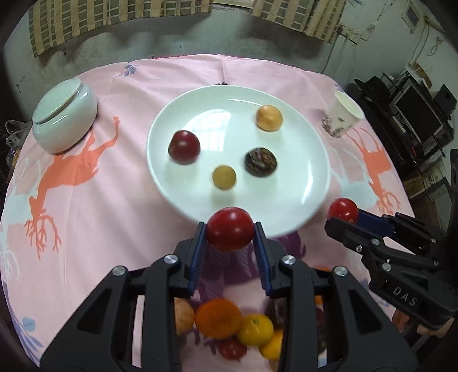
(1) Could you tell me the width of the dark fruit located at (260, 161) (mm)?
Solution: about 43 mm
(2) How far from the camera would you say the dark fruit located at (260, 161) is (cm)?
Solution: about 21.5 cm
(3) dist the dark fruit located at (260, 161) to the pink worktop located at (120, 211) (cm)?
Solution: about 18.2 cm
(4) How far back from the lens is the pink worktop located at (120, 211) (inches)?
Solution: about 7.0 in
